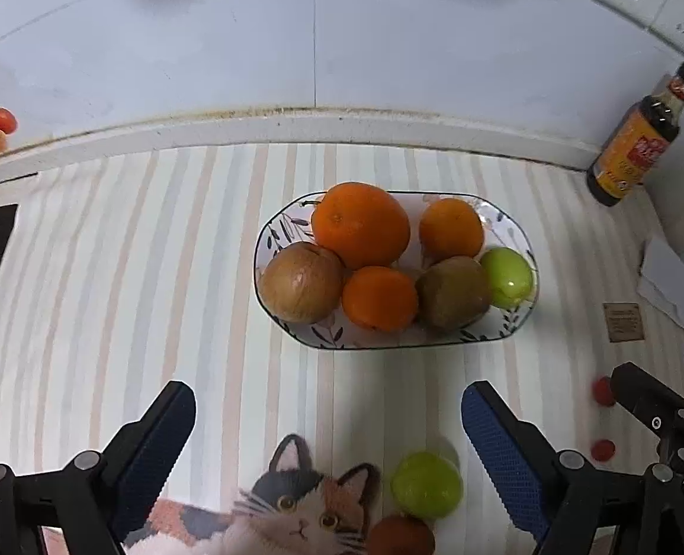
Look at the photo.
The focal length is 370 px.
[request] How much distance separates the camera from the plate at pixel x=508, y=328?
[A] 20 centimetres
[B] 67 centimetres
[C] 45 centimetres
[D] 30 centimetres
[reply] [D]
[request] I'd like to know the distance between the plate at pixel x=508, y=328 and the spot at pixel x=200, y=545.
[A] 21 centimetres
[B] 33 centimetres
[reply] [B]
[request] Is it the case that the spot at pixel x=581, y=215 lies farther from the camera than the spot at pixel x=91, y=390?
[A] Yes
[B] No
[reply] [A]
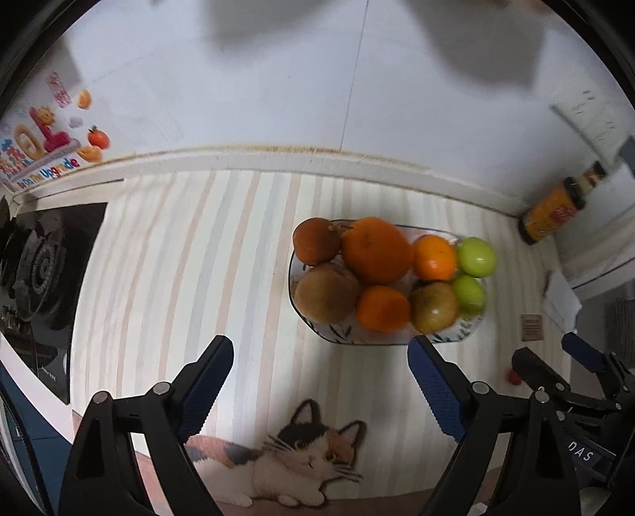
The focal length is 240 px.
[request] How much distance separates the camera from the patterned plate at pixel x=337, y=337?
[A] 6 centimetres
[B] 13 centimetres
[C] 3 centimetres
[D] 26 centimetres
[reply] [D]
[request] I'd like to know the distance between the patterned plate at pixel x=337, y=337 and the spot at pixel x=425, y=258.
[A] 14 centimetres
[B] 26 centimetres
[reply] [A]
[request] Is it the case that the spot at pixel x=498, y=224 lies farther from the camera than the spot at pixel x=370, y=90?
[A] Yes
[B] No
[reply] [A]
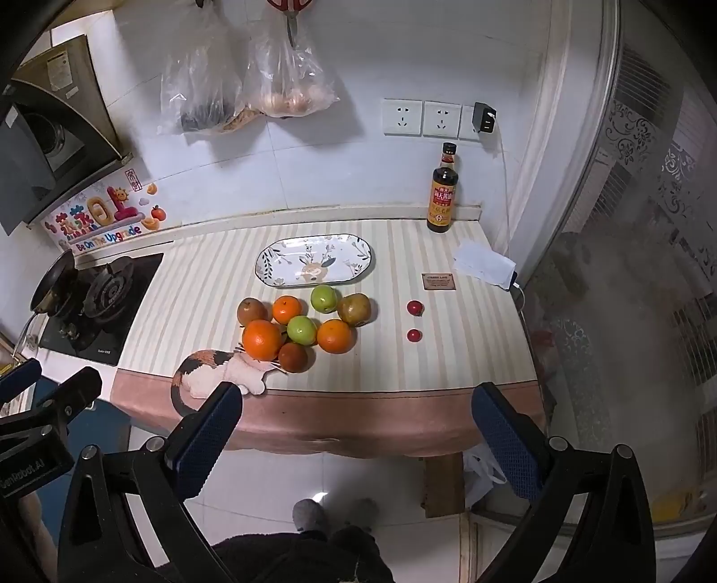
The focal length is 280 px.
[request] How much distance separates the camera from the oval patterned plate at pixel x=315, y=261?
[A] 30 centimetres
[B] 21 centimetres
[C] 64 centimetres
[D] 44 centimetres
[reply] [C]
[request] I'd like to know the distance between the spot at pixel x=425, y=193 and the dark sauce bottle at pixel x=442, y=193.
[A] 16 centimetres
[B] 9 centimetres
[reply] [B]
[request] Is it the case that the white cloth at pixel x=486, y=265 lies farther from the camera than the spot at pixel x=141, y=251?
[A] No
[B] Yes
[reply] [A]
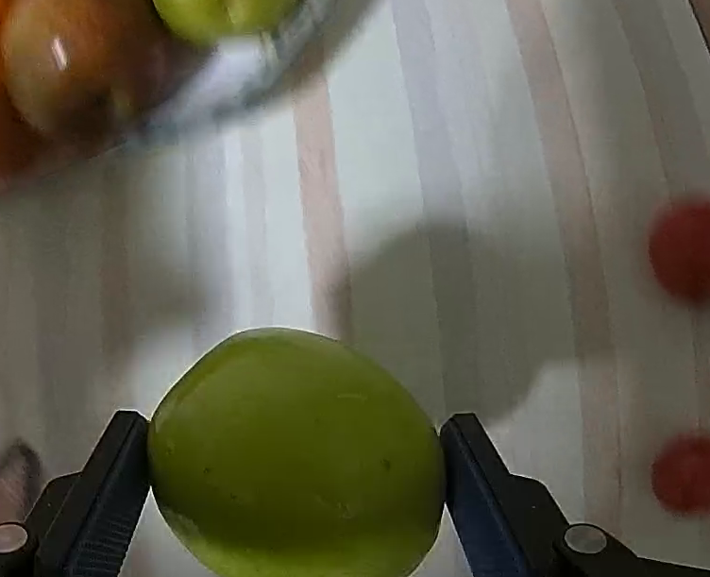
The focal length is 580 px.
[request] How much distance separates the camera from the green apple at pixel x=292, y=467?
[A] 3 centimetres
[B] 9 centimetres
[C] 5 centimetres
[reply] [B]
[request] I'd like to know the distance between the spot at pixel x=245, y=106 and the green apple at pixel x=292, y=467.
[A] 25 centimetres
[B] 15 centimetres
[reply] [B]
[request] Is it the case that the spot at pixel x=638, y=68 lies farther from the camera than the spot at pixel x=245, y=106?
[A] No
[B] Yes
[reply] [A]
